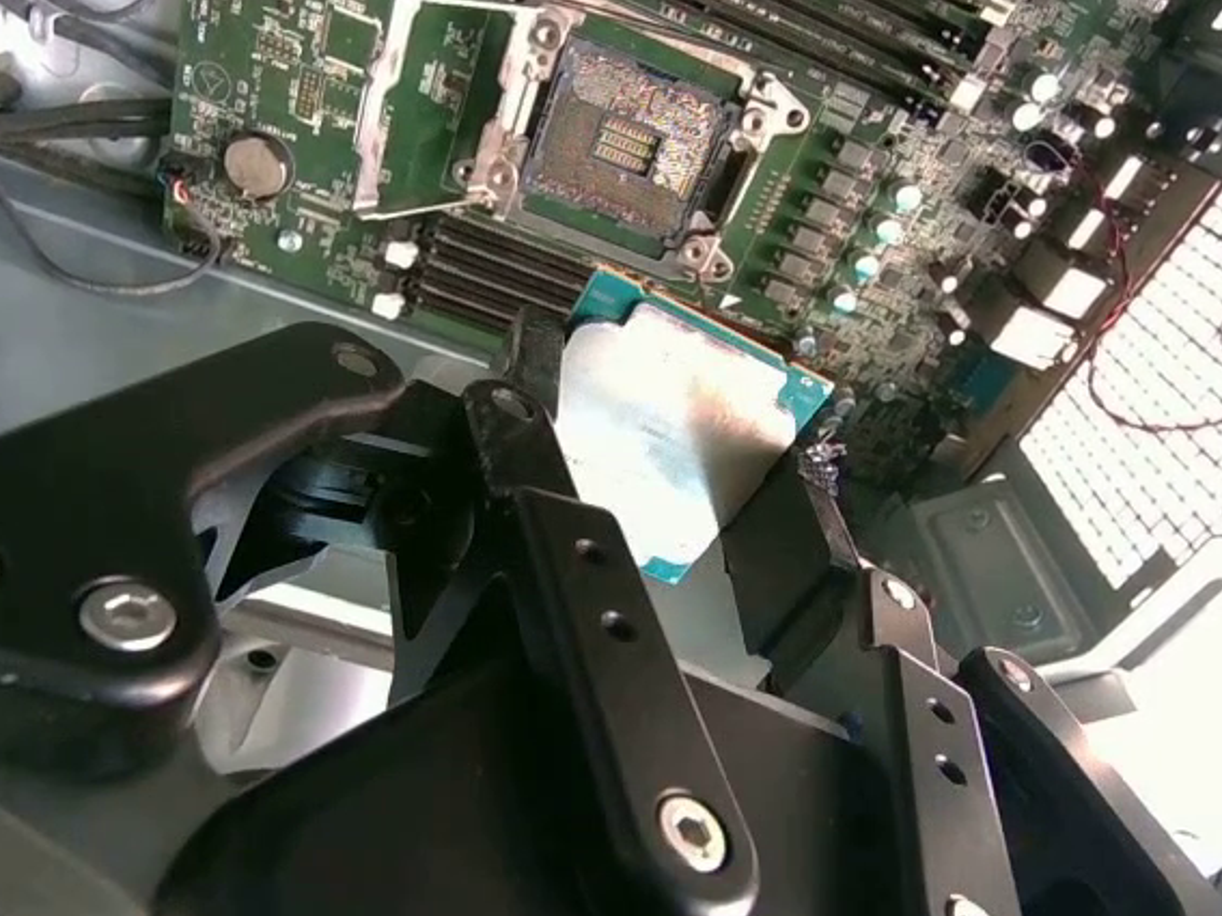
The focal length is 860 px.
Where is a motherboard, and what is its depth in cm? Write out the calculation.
Position in the image: (809, 145)
Edges: (173, 195), (1054, 195)
Apparent size = 1054 - 173 = 881 px
Physical size ≈ 29.0 cm
Distance = focal length * physical size / apparent size = 860 * 29.0 / 881 = 28.3 cm
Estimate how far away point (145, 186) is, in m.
0.307
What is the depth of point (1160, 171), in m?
0.266
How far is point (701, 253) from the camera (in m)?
0.295
